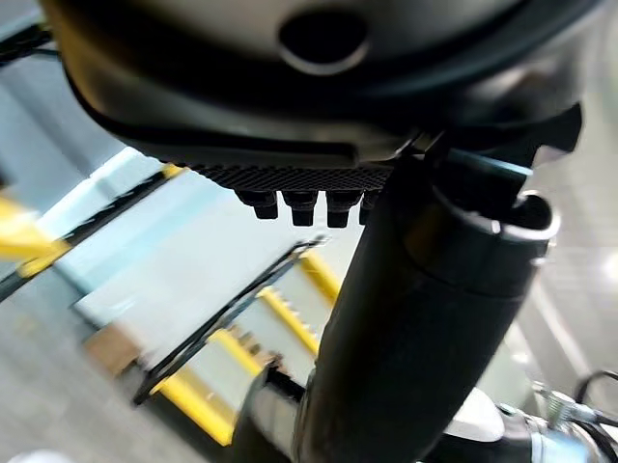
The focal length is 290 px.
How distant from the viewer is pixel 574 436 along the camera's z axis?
220mm

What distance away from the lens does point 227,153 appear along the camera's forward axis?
0.06 meters

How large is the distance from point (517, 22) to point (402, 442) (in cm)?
9.7

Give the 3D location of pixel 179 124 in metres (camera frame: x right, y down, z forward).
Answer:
(-0.027, -0.022, 0.054)

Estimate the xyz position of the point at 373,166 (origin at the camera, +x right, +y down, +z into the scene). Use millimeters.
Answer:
(12, -19, 69)

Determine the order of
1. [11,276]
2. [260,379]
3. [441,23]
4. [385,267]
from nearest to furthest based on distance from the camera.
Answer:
[441,23]
[385,267]
[260,379]
[11,276]

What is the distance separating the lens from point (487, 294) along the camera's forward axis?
6.2cm

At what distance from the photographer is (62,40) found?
0.04m

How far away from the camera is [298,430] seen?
0.11m

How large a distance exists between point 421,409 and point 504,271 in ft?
0.14

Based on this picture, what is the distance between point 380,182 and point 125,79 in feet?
0.20

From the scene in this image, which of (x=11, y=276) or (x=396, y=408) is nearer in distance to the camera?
(x=396, y=408)

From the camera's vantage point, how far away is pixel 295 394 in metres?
0.18

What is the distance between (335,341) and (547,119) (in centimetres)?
7.0

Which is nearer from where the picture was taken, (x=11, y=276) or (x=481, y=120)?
(x=481, y=120)

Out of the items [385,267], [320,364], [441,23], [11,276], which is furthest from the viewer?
[11,276]

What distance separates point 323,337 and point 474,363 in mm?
42

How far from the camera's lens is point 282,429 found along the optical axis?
16.1 cm

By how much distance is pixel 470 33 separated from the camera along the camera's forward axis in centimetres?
4.1

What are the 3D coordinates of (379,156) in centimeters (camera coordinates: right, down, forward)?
(1.1, -1.8, 5.8)

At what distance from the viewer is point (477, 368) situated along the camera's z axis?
71 mm

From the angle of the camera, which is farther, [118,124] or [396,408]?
[396,408]

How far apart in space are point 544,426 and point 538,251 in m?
0.24
